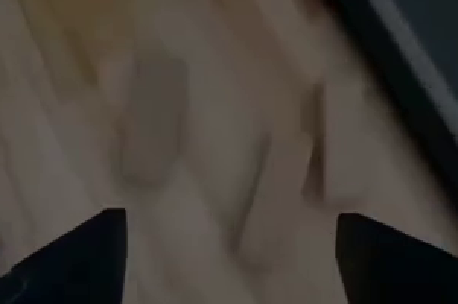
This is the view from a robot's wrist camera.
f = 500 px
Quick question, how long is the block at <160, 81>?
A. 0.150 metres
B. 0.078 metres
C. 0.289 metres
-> B. 0.078 metres
